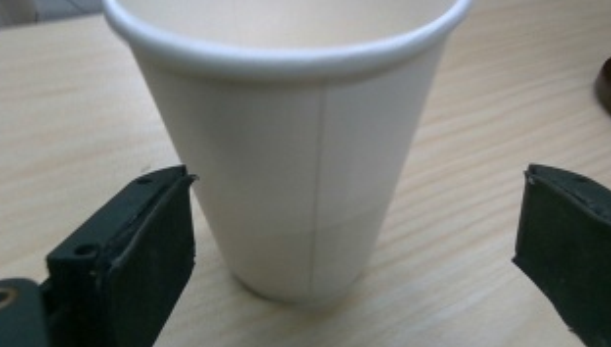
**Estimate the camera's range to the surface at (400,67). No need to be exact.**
around 3 in

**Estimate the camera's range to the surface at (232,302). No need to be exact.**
around 6 in

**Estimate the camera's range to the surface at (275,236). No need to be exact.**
around 5 in

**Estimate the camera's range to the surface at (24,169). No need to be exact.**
around 8 in

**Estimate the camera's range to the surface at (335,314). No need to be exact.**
around 6 in

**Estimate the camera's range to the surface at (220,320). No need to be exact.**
around 6 in

